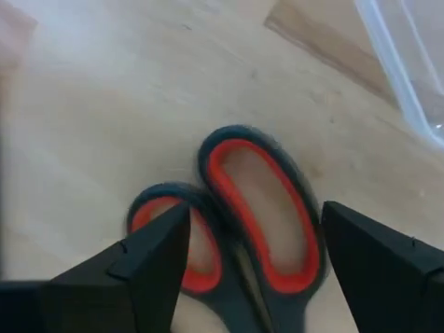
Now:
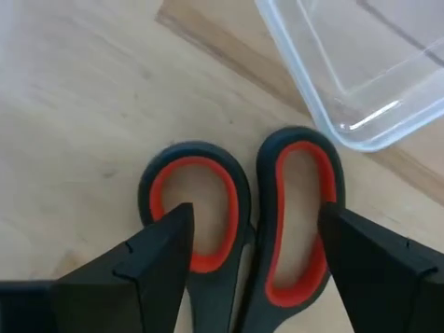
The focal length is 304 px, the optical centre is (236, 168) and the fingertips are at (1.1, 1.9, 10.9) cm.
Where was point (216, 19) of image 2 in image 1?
[321, 20]
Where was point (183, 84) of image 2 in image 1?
[287, 84]
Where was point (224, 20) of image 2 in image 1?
[329, 21]
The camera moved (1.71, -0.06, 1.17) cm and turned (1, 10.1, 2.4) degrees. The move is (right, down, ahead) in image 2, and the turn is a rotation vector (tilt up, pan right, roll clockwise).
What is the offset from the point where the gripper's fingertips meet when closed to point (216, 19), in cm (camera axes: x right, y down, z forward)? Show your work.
In image 1: (321, 20)
Lens distortion: small
With the camera's turn undone = (321, 20) rotated by (-1, -10.1, -2.4) degrees = (259, 29)
Parallax in x = 259 - 216 = 43 px
Pixels from centre = 259 - 236 = 23 px
Depth = (focal length × move right - pixels from centre × move ahead) / parallax = (304 × 1.71 - 23 × 1.17) / 43 = (519.84 - 26.91) / 43 = 492.93 / 43 = 11.5 cm
Right of the camera = (x - centre x) × depth / focal length = (216 - 236) × 11.5 / 304 = -0.8 cm
Down from the camera = (y - centre y) × depth / focal length = (19 - 168) × 11.5 / 304 = -5.6 cm
From the fingertips = (right, down, depth) - fingertips = (-0.8, -5.6, 11.5) - (1.1, 1.9, 10.9) = (-1.9, -7.5, 0.6) cm
Would closing now pinch that exact spot? no
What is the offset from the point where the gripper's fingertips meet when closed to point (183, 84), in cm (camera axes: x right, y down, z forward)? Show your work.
In image 1: (287, 84)
Lens distortion: small
With the camera's turn undone = (287, 84) rotated by (-1, -10.1, -2.4) degrees = (229, 90)
Parallax in x = 229 - 183 = 46 px
Pixels from centre = 229 - 236 = -7 px
Depth = (focal length × move right - pixels from centre × move ahead) / parallax = (304 × 1.71 - (-7) × 1.17) / 46 = (519.84 - (-8.19)) / 46 = 528.03 / 46 = 11.5 cm
Right of the camera = (x - centre x) × depth / focal length = (183 - 236) × 11.5 / 304 = -2.0 cm
Down from the camera = (y - centre y) × depth / focal length = (84 - 168) × 11.5 / 304 = -3.2 cm
From the fingertips = (right, down, depth) - fingertips = (-2.0, -3.2, 11.5) - (1.1, 1.9, 10.9) = (-3.1, -5.1, 0.6) cm
Would closing now pinch that exact spot? no
